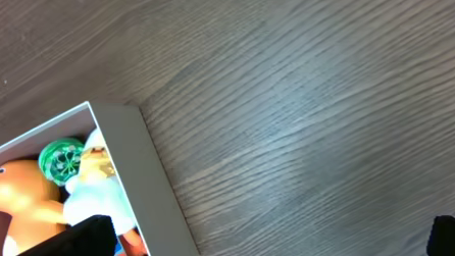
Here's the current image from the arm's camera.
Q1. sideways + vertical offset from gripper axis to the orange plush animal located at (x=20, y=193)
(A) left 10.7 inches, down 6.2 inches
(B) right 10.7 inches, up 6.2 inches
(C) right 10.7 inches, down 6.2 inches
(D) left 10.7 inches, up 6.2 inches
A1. (A)

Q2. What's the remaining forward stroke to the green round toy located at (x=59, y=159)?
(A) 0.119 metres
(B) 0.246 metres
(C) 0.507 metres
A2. (B)

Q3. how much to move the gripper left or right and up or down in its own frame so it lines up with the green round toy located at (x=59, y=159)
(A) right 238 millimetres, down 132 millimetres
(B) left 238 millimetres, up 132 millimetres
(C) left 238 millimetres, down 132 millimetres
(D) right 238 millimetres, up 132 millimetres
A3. (C)

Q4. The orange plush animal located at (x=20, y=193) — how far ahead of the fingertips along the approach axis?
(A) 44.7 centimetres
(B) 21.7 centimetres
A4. (B)

